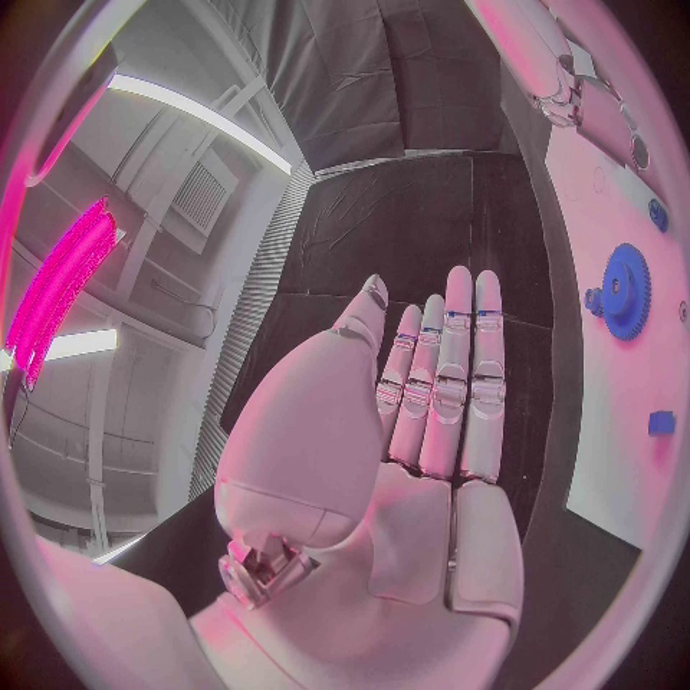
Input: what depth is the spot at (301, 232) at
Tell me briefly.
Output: Depth: 1.151 meters.
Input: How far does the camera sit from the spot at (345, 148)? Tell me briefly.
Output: Maybe 1.012 meters.
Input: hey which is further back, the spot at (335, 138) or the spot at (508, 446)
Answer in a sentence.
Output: The spot at (335, 138), it's more distant.
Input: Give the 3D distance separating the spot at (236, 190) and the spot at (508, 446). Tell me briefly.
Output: Approximately 2.571 meters.
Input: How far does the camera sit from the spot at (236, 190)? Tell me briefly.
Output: Depth: 1.590 meters.
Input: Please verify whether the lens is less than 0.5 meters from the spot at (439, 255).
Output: No.
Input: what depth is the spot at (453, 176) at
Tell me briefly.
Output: 0.754 meters or so.
